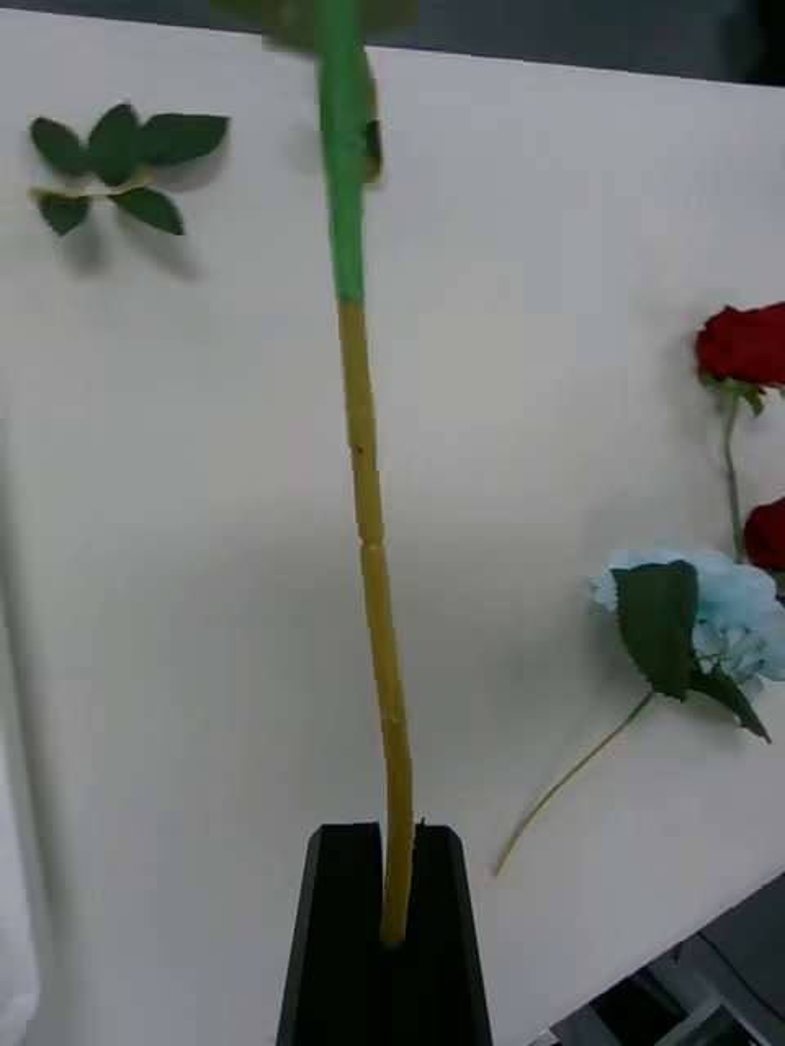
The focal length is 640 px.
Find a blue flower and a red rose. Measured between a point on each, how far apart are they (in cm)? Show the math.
Blue flower: at (740, 623), depth ≈ 45.6 cm
Red rose: at (756, 347), depth ≈ 52.7 cm
Offset in the image plane ≈ 22.5 cm
Depth offset = 52.7 - 45.6 = 7.1 cm
Distance = √(offset in the image plane² + depth offset²) = √(22.5² + 7.1²) = 23.6 cm
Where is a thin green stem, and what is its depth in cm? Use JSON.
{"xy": [514, 840], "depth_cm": 44.4}
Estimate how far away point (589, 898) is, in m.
0.460
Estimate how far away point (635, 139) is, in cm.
58.9
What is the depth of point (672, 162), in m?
0.604
